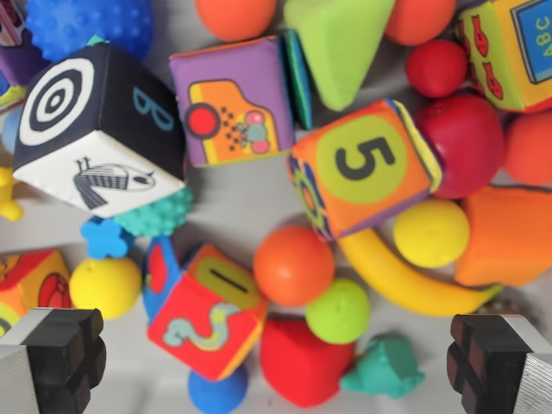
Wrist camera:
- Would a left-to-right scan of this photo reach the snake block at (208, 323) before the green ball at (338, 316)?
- yes
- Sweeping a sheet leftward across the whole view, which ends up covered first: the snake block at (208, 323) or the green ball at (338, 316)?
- the green ball
